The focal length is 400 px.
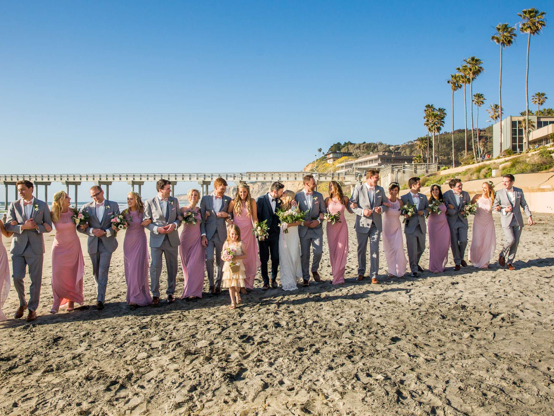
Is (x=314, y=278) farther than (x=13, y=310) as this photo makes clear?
Yes

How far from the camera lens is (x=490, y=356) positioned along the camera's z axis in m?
4.56

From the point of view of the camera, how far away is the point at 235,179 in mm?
77912

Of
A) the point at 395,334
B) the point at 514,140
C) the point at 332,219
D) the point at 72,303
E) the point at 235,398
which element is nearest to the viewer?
the point at 235,398

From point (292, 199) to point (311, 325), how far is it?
3.00 metres

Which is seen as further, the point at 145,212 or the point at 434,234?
the point at 434,234

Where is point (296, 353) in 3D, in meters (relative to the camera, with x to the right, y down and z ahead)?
(0.23, 1.70, 4.70)

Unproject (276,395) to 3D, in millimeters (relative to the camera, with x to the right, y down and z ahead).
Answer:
(-6, 1744, 3749)

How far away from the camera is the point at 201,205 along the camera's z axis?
25.2 feet

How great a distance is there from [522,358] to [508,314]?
1.68m

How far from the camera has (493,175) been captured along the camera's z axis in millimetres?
30294

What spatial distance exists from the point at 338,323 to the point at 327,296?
1.55 meters

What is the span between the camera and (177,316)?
6340 millimetres

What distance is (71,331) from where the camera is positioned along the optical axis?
225 inches

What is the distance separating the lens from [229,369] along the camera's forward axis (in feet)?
14.2

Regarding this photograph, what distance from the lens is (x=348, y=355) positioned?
4653 millimetres

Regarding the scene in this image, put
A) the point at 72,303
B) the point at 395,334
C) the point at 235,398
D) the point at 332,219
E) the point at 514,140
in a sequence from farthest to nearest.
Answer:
1. the point at 514,140
2. the point at 332,219
3. the point at 72,303
4. the point at 395,334
5. the point at 235,398

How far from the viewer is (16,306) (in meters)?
7.15

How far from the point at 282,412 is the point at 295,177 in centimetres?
7524

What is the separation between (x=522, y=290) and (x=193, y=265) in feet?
19.4

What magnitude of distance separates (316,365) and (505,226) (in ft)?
21.5

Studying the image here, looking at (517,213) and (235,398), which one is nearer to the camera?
(235,398)

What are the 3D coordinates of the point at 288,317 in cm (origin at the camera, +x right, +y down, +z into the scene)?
(17, 166, 614)
